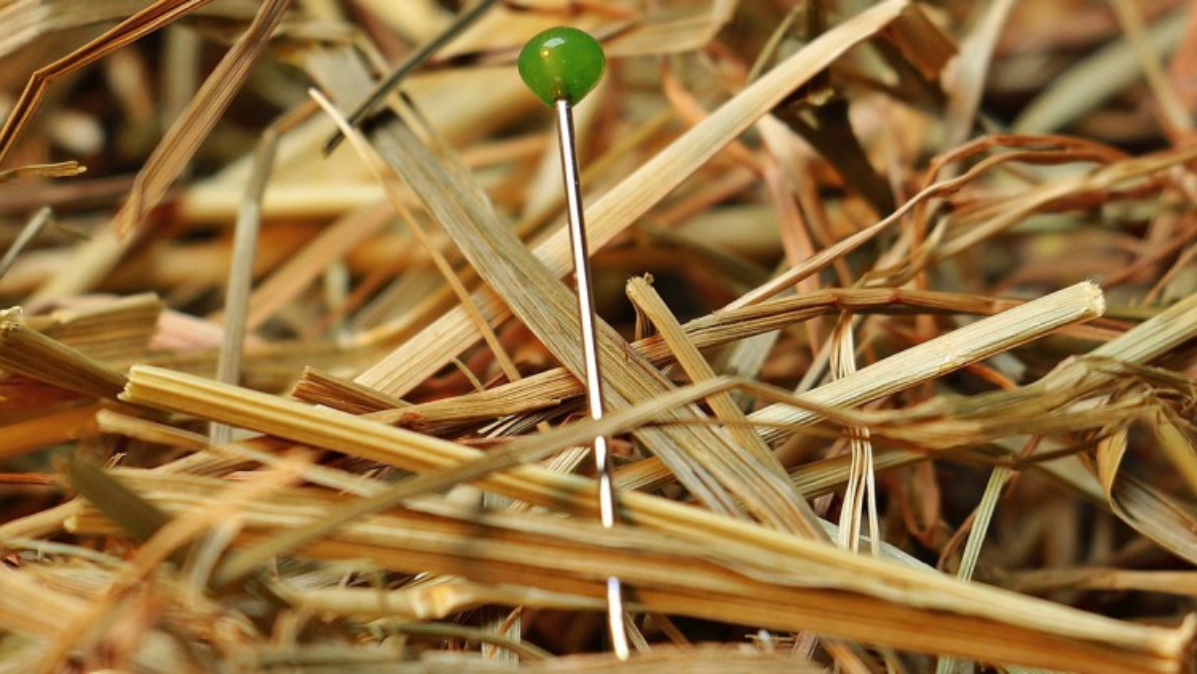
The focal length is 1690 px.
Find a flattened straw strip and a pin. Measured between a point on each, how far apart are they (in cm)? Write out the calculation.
Flattened straw strip: pixel (947, 355), depth ≈ 8.2 cm
Pin: pixel (562, 90), depth ≈ 8.5 cm
Offset in the image plane ≈ 2.3 cm
Depth offset = 8.5 - 8.2 = 0.3 cm
Distance = sqrt(offset in the image plane^2 + depth offset^2) = sqrt(2.3^2 + 0.3^2) = 2.3 cm
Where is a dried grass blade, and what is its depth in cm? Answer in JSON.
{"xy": [546, 305], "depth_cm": 8.6}
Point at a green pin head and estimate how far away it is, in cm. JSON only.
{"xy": [562, 64], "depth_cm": 8.4}
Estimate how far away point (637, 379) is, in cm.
8.3
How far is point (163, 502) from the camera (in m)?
0.07
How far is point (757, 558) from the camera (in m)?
0.07
